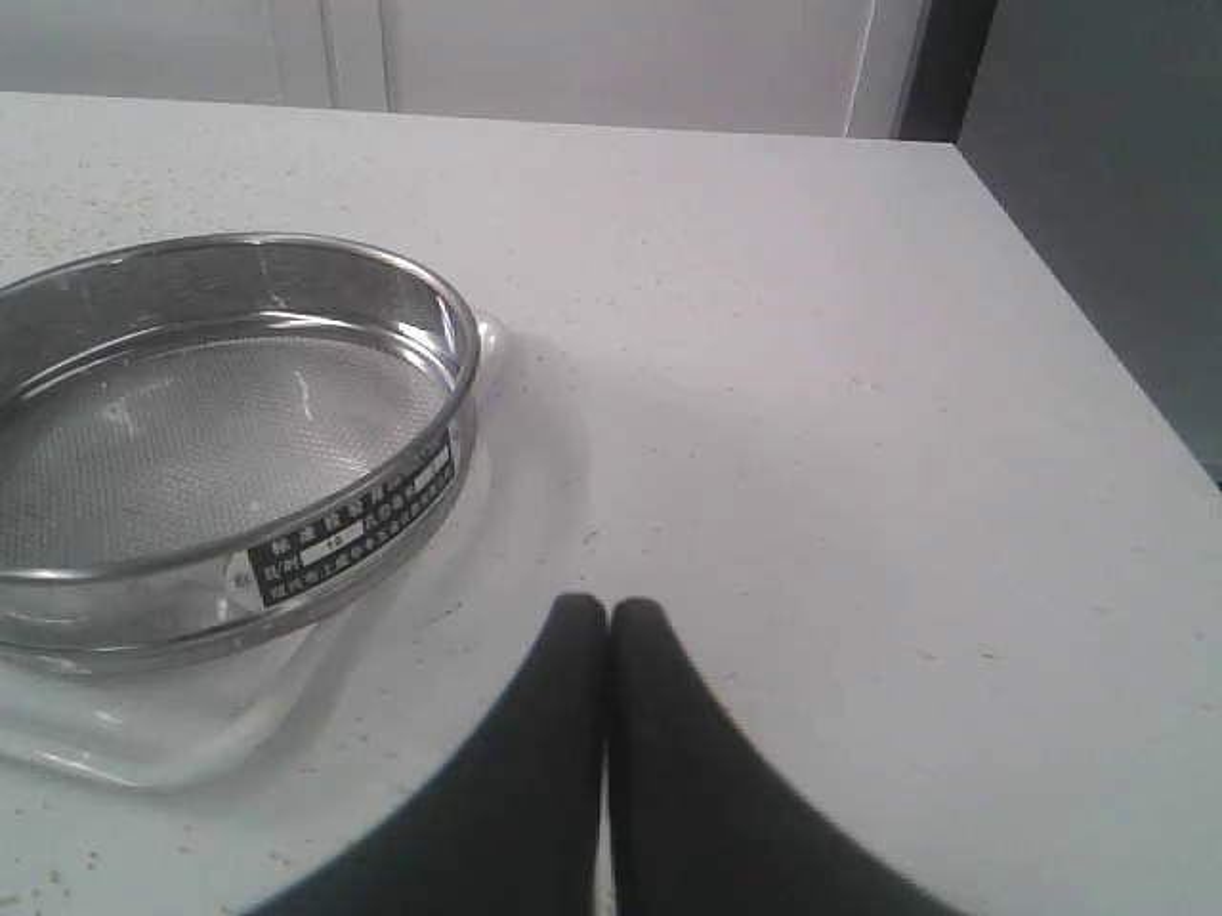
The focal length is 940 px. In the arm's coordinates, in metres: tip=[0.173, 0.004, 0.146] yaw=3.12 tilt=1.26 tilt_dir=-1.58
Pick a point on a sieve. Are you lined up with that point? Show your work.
Sieve: at (210, 432)
Going straight down, the gripper lands: below the image
Error right in the image: about -0.159 m
Error up in the image: about 0.224 m
Image right, in the arm's axes = (cos(yaw), sin(yaw)) = (cos(3.12), sin(3.12)) = (-1.000, 0.022)
Image up, in the arm's axes = (-sin(yaw), cos(yaw)) = (-0.022, -1.000)
Move = error right * image right + error up * image up = -0.159 * (-1.000, 0.022) + 0.224 * (-0.022, -1.000) = (0.154, -0.227) m
Goal = tip + move = (0.173, 0.004) + (0.154, -0.227) = (0.327, -0.223) m
Distance to move = sqrt(0.154^2 + (-0.227)^2) = 0.274 m
Lined up (within 0.02 m)? 0.274 >= 0.02, so no
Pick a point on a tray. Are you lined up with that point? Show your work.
Tray: at (170, 737)
Going straight down, the gripper lands: below the image
Error right in the image: about -0.125 m
Error up in the image: about 0.085 m
Image right, in the arm's axes = (cos(yaw), sin(yaw)) = (cos(3.12), sin(3.12)) = (-1.000, 0.022)
Image up, in the arm's axes = (-sin(yaw), cos(yaw)) = (-0.022, -1.000)
Move = error right * image right + error up * image up = -0.125 * (-1.000, 0.022) + 0.085 * (-0.022, -1.000) = (0.123, -0.088) m
Goal = tip + move = (0.173, 0.004) + (0.123, -0.088) = (0.296, -0.084) m
Distance to move = sqrt(0.123^2 + (-0.088)^2) = 0.151 m
Lined up (within 0.02 m)? 0.151 >= 0.02, so no
